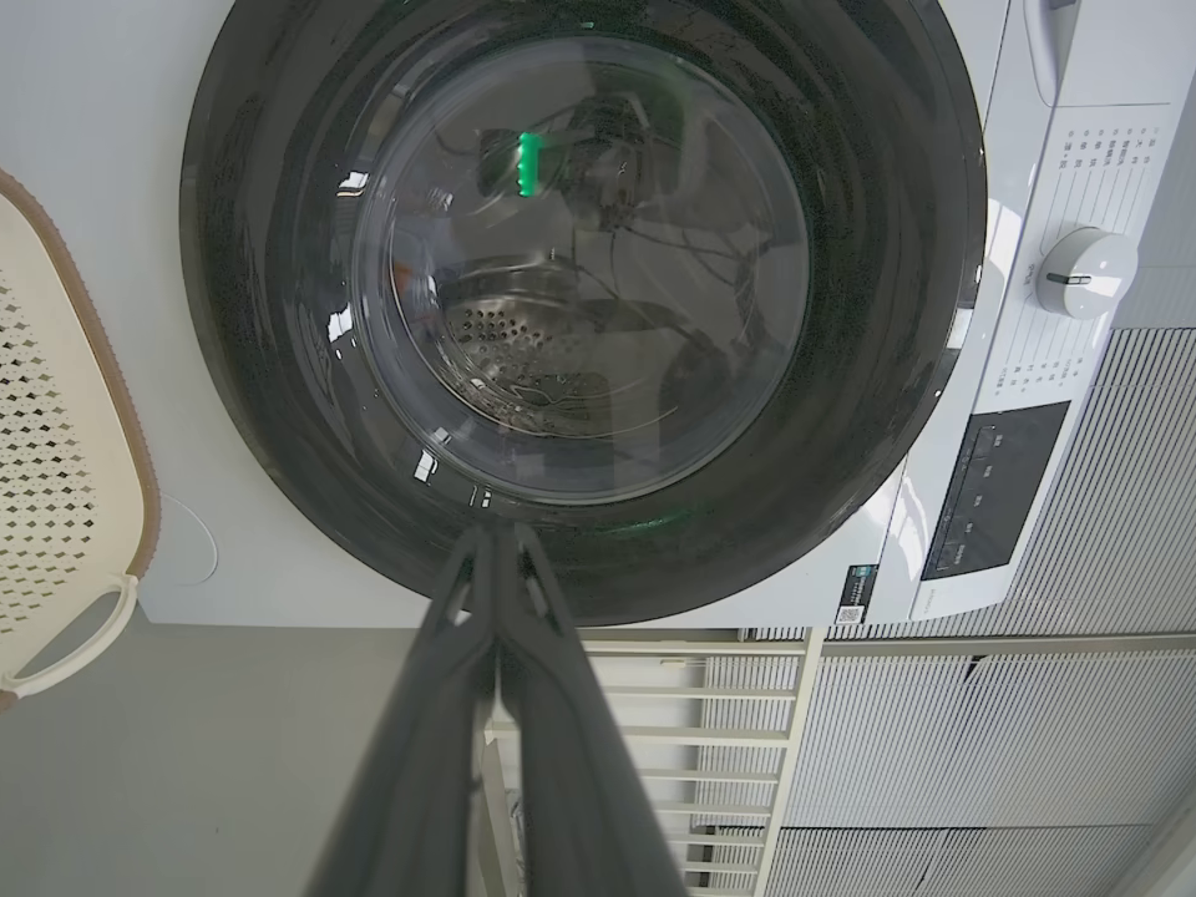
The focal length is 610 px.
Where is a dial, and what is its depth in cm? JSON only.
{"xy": [1084, 270], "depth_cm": 33.1}
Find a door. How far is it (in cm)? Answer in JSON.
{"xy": [264, 312], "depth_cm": 36.9}
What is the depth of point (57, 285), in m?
0.377
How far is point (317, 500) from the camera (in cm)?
41.9
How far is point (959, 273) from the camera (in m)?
0.311
